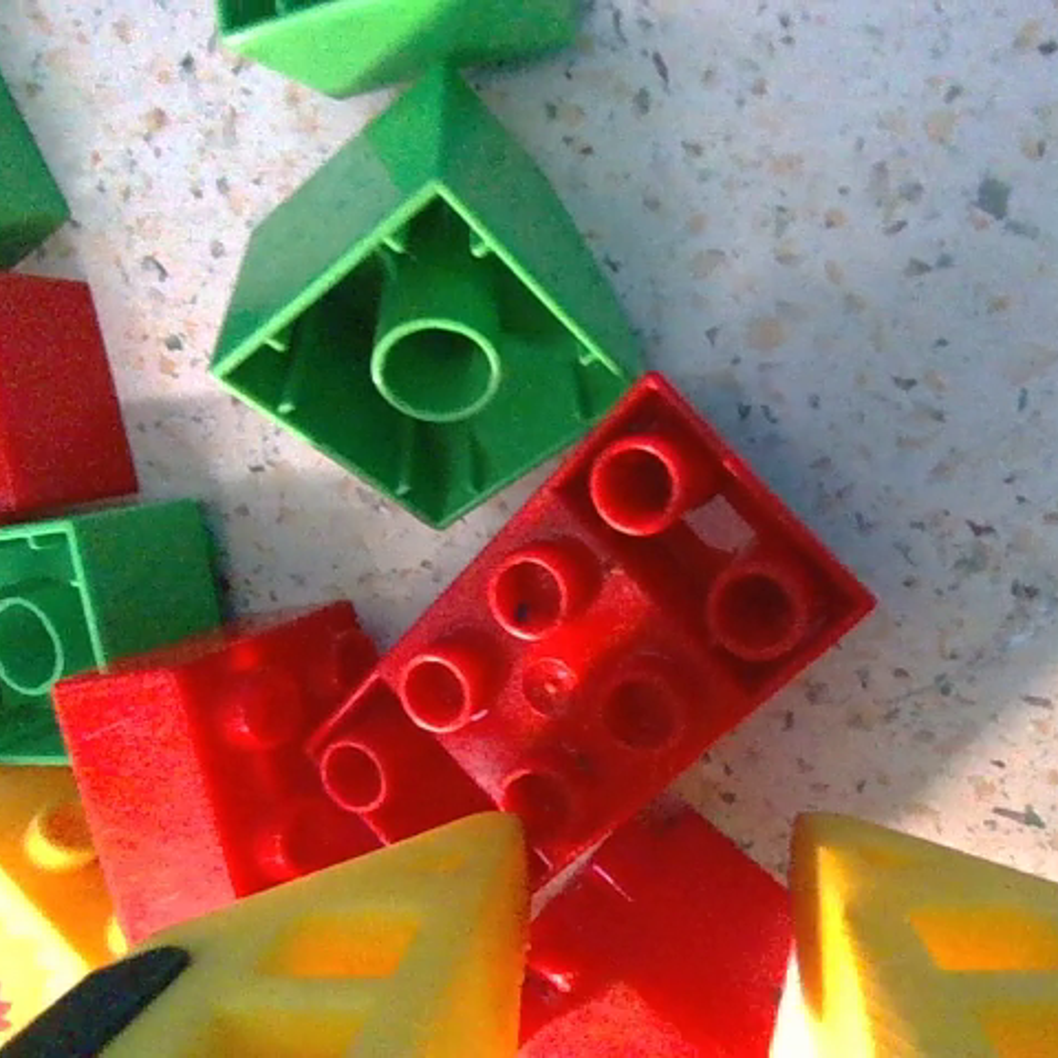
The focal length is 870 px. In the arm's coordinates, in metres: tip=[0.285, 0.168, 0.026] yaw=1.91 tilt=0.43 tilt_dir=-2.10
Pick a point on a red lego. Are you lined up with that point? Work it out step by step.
Red lego: at (31, 419)
Where the gripper would land: (699, 792)
Gap right in the picture ≈ -0.086 m
Gap up in the picture ≈ 0.048 m
Picture right, in the arm's axes = (cos(yaw), sin(yaw)) = (cos(1.91), sin(1.91)) = (-0.333, 0.943)
Picture up, in the arm's axes = (-sin(yaw), cos(yaw)) = (-0.943, -0.333)
Move = gap right * picture right + gap up * picture up = -0.086 * (-0.333, 0.943) + 0.048 * (-0.943, -0.333) = (-0.017, -0.097) m
Target = tip + move = (0.285, 0.168) + (-0.017, -0.097) = (0.268, 0.071) m
Length of the move = sqrt((-0.017)^2 + (-0.097)^2) = 0.098 m
Lined up (within 0.02 m)? 0.098 >= 0.02, so no
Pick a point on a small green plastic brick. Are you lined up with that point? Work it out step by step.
Small green plastic brick: at (428, 325)
Where the gripper would land: (699, 792)
Gap right in the picture ≈ -0.021 m
Gap up in the picture ≈ 0.057 m
Picture right, in the arm's axes = (cos(yaw), sin(yaw)) = (cos(1.91), sin(1.91)) = (-0.333, 0.943)
Picture up, in the arm's axes = (-sin(yaw), cos(yaw)) = (-0.943, -0.333)
Move = gap right * picture right + gap up * picture up = -0.021 * (-0.333, 0.943) + 0.057 * (-0.943, -0.333) = (-0.047, -0.039) m
Target = tip + move = (0.285, 0.168) + (-0.047, -0.039) = (0.238, 0.129) m
Length of the move = sqrt((-0.047)^2 + (-0.039)^2) = 0.061 m
Lined up (within 0.02 m)? 0.061 >= 0.02, so no
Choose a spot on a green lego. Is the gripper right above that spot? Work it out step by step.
Green lego: at (340, 45)
Where the gripper would land: (699, 792)
Gap right in the picture ≈ -0.033 m
Gap up in the picture ≈ 0.087 m
Picture right, in the arm's axes = (cos(yaw), sin(yaw)) = (cos(1.91), sin(1.91)) = (-0.333, 0.943)
Picture up, in the arm's axes = (-sin(yaw), cos(yaw)) = (-0.943, -0.333)
Move = gap right * picture right + gap up * picture up = -0.033 * (-0.333, 0.943) + 0.087 * (-0.943, -0.333) = (-0.071, -0.060) m
Target = tip + move = (0.285, 0.168) + (-0.071, -0.060) = (0.214, 0.108) m
Length of the move = sqrt((-0.071)^2 + (-0.060)^2) = 0.093 m
Lined up (within 0.02 m)? 0.093 >= 0.02, so no
